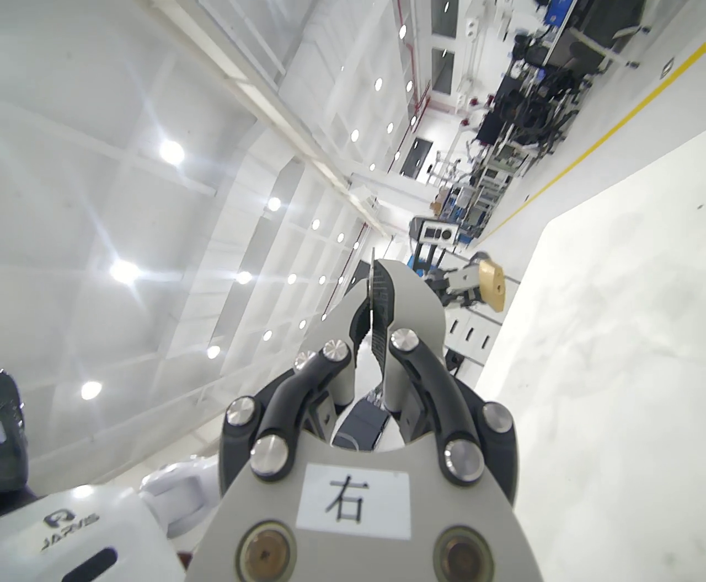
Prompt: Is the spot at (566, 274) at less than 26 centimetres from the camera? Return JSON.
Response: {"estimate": false}

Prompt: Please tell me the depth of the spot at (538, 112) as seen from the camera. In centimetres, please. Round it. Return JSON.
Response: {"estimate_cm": 340}

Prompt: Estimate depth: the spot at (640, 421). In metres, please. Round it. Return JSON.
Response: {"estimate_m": 0.20}

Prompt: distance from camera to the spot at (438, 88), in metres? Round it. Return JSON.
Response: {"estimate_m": 5.64}

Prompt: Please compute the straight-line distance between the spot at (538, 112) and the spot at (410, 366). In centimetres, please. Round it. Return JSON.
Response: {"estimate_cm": 464}

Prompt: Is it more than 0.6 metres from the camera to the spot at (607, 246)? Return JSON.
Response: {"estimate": false}

